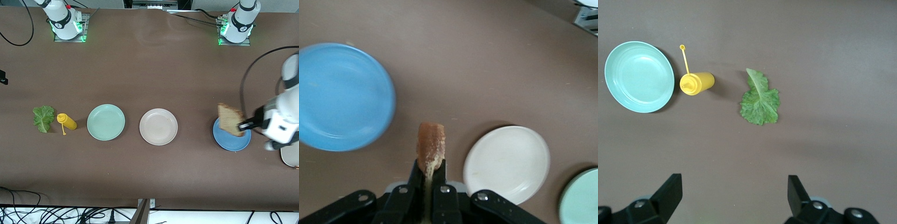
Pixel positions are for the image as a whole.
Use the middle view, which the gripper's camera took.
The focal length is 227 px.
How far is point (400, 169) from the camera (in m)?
0.476
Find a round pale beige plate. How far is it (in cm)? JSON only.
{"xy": [507, 164], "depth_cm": 51.7}
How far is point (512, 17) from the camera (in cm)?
46.6
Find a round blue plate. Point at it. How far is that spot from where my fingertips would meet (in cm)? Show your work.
Where the fingertips would meet: at (429, 172), depth ~ 16.4 cm
Round blue plate: at (333, 97), depth ~ 42.0 cm
Ahead = object depth - fingertip depth = 42.0 - 16.4 = 25.6 cm
Right of the fingertips ~ -19.5 cm
Down from the fingertips ~ -4.3 cm
Straight-line distance = sqrt(ahead**2 + right**2 + down**2) = sqrt(25.6**2 + (-19.5)**2 + (-4.3)**2) = 32.5 cm
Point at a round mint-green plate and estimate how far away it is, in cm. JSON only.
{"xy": [595, 198], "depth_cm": 58.0}
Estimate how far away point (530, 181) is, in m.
0.533
